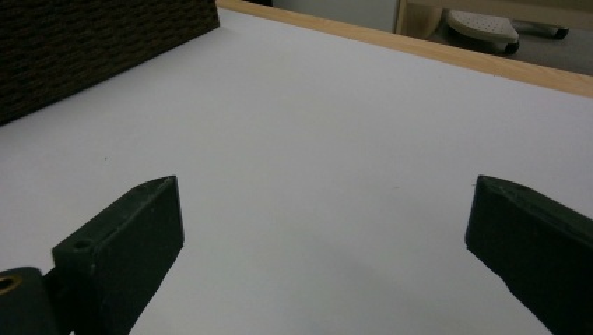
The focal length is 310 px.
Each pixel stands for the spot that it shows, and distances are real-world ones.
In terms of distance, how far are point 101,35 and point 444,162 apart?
431mm

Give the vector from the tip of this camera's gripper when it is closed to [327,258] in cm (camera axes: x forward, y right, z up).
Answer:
(9.5, 1.3, -5.6)

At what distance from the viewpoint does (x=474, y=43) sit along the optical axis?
162.2 cm

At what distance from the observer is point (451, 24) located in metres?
1.623

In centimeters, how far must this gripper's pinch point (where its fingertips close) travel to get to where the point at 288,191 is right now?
14.1

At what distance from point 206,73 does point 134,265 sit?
378 millimetres

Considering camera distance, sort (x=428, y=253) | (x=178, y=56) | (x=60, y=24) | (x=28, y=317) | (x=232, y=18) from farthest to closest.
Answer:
1. (x=232, y=18)
2. (x=178, y=56)
3. (x=60, y=24)
4. (x=428, y=253)
5. (x=28, y=317)

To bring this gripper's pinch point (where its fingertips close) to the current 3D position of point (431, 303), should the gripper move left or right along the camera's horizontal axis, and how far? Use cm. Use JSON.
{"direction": "right", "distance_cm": 7.2}

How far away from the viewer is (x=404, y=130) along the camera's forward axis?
294mm

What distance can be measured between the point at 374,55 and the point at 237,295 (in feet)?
1.128

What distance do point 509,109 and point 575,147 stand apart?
0.065 metres

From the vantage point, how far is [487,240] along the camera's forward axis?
8.7cm

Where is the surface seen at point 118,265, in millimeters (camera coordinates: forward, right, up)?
(64, -38, -21)

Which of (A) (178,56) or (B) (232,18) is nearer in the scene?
(A) (178,56)

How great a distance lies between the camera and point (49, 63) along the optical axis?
0.359 meters

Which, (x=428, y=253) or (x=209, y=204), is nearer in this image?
(x=428, y=253)

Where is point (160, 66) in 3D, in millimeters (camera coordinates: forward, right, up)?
(433, -194, 145)

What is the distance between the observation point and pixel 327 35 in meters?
0.460

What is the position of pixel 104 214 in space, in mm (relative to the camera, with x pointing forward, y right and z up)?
(70, -45, -11)

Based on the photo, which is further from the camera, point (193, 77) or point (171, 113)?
point (193, 77)

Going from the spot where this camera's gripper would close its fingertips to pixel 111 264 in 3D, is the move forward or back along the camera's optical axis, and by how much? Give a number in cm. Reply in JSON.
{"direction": "back", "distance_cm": 5.0}

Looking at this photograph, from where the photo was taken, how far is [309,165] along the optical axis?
27.1cm

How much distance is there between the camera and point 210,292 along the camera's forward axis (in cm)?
19.7

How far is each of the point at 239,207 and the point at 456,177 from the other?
178 millimetres

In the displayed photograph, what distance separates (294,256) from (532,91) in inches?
12.22

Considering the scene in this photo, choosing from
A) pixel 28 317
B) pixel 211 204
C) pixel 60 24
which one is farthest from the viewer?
pixel 60 24

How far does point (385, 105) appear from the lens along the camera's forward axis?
0.326m
